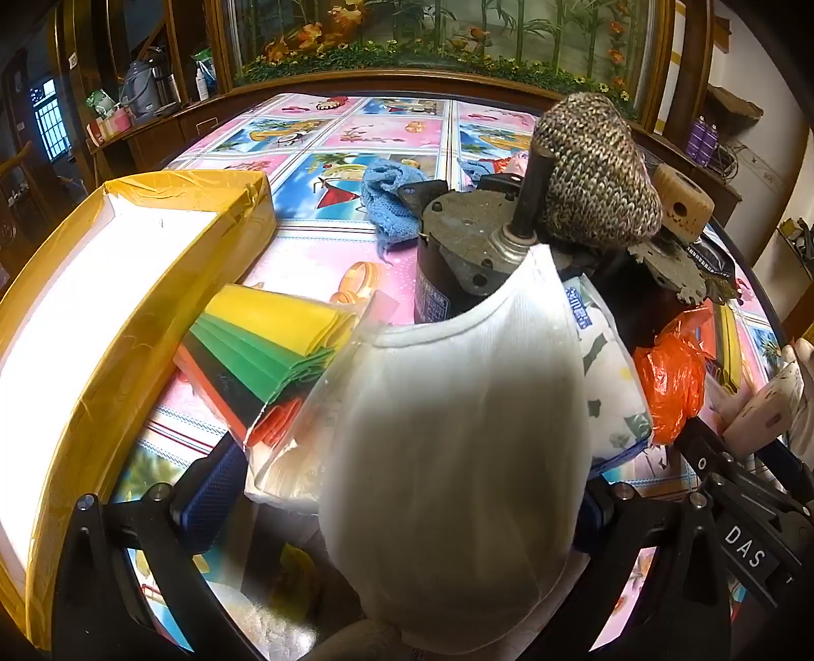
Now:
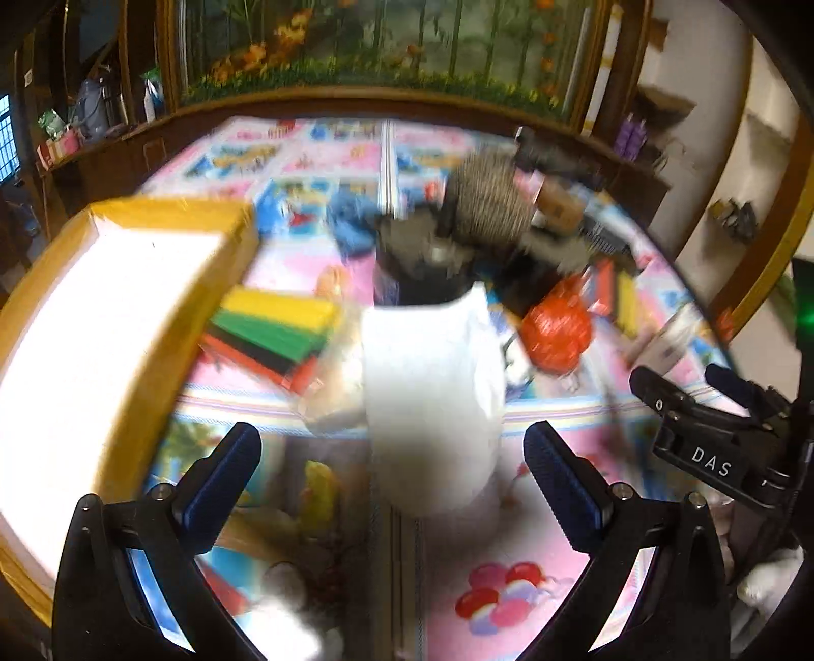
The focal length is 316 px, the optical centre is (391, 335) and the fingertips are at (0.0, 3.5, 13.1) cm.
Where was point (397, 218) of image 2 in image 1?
[455, 194]
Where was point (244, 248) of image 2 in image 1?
[251, 231]
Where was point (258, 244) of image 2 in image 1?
[275, 227]
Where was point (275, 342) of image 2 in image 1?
[246, 369]
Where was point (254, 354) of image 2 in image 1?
[219, 384]
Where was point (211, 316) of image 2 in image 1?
[195, 317]
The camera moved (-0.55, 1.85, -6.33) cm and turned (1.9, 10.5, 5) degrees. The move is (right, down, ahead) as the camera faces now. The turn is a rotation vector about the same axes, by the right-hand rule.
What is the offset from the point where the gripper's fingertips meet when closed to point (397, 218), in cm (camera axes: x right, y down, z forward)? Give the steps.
Same point in image 1: (455, 194)
Lens distortion: too large to triangulate
Depth by eye ~ 18.0 cm
Right of the camera ~ 0.4 cm
Down from the camera ~ -7.0 cm
Offset = (right, down, depth) - fingertips = (0.4, -7.0, 18.0) - (0.0, 3.5, 13.1) = (0.4, -10.5, 4.9) cm
Would the fingertips close on that exact spot? no
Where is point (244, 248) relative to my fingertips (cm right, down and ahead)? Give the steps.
Same point in image 1: (251, 231)
Lens distortion: noticeable, but triangulation still works here
Without the rotation = (251, 231) rotated by (-1.9, -10.5, -5) degrees = (167, 248)
Shift in x = 167 - 244 = -77 px
Pixels from centre = 167 - 391 = -224 px
Depth = (focal length * move right - pixels from centre * move ahead) / shift = (316 * (-0.55) - (-224) * (-6.33)) / (-77) = (-173.8 - 1417.92) / (-77) = -1591.72 / (-77) = 20.7 cm
Right of the camera ~ -10.8 cm
Down from the camera ~ -6.3 cm
Offset = (right, down, depth) - fingertips = (-10.8, -6.3, 20.7) - (0.0, 3.5, 13.1) = (-10.8, -9.8, 7.6) cm
Would the fingertips close on that exact spot? no
